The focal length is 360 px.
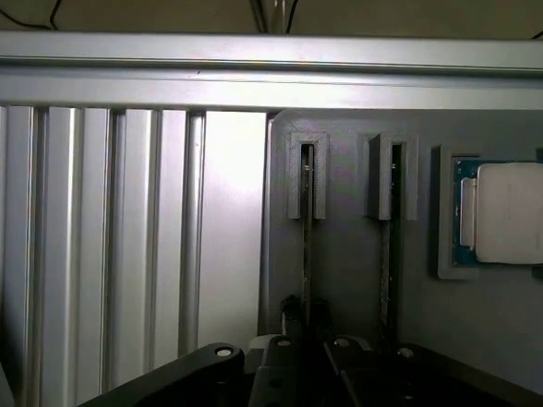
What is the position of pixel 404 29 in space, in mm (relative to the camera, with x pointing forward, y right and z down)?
(1015, 374, -489)

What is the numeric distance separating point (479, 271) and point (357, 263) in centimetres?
5.5

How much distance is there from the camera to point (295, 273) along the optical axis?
0.169 m

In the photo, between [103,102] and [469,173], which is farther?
[103,102]

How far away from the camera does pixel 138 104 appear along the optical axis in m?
0.179

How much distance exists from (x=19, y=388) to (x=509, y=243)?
9.54 inches

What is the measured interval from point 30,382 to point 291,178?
0.559ft

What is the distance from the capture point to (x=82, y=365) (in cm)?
18.3

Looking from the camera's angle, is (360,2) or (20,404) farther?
(360,2)

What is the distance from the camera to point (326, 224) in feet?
0.547

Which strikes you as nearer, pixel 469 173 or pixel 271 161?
pixel 469 173

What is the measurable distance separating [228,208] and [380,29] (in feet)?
3.369

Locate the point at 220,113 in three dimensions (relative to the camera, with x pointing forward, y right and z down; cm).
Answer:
(17.7, -2.5, -4.4)

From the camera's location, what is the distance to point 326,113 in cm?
16.8

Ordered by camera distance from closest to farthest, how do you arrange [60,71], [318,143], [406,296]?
[318,143] → [406,296] → [60,71]

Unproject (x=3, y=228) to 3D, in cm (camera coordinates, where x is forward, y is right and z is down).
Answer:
(18.4, -13.7, 1.3)

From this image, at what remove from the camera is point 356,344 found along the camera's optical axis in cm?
11.0

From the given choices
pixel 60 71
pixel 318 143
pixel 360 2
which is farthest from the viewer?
pixel 360 2

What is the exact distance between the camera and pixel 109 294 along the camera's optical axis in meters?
0.184

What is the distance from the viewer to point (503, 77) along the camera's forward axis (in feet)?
0.560

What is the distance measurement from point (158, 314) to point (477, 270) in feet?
0.490

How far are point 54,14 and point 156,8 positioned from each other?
31.1 centimetres

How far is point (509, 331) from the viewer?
16.2cm
